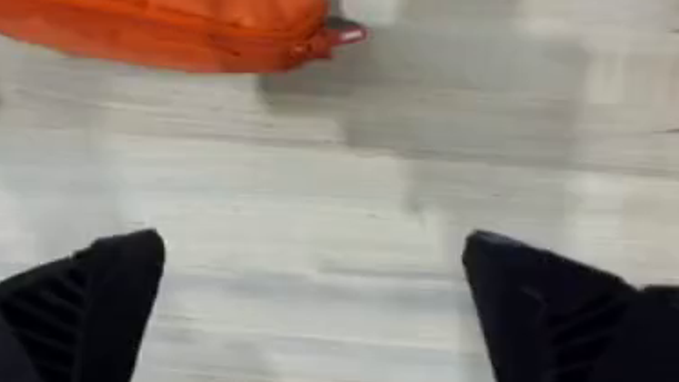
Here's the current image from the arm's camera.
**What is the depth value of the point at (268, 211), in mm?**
452 millimeters

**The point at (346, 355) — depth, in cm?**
49.5 centimeters

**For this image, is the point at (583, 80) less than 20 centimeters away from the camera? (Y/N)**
N

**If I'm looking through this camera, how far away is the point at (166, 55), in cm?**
33.6 centimeters

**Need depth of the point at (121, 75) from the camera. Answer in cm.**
41.7 centimeters

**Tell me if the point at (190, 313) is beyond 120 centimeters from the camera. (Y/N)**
N

